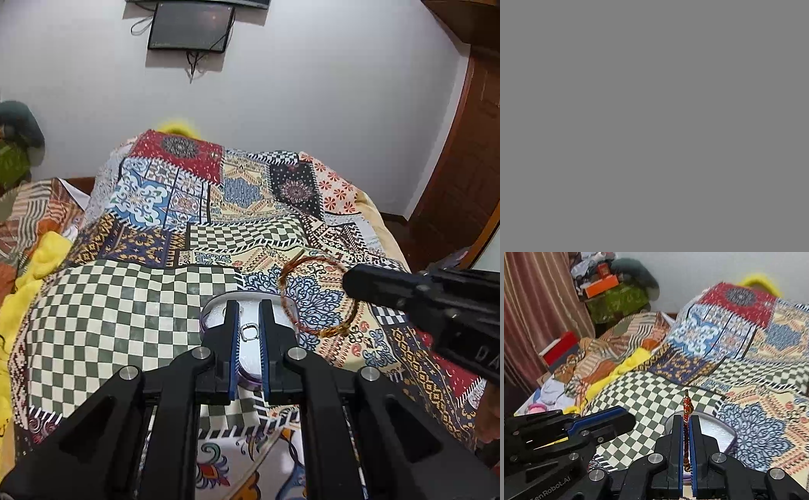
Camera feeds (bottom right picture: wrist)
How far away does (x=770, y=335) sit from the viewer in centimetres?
46.1

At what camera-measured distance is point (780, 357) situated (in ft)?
1.259

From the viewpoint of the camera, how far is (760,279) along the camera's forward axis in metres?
1.023

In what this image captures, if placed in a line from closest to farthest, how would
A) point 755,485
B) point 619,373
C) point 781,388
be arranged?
point 755,485
point 781,388
point 619,373

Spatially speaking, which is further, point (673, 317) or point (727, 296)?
point (673, 317)

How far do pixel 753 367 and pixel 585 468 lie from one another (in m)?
0.385

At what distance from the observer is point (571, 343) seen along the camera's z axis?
1.163 m

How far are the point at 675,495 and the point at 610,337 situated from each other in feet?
3.742

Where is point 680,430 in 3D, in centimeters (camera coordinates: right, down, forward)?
(1.2, 3.0, 9.7)

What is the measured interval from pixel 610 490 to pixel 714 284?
59.28 inches

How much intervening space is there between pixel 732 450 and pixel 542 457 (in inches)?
8.28

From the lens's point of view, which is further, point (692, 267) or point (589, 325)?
point (589, 325)

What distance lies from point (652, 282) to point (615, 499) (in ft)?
5.676

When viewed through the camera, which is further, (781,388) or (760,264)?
(760,264)

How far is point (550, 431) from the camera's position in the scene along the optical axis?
14.2cm

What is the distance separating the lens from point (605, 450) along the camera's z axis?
27.7cm

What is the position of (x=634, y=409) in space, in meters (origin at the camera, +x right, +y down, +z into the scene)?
(-0.040, 0.058, 0.325)

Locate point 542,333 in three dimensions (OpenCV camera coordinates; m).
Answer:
(-1.095, -0.392, 1.502)

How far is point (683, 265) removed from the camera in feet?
4.304

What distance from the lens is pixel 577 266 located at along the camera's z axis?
1.555 m

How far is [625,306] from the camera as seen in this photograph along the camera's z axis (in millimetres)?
1537

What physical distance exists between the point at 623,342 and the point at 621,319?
311 millimetres

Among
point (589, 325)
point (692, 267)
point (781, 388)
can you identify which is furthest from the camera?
point (589, 325)
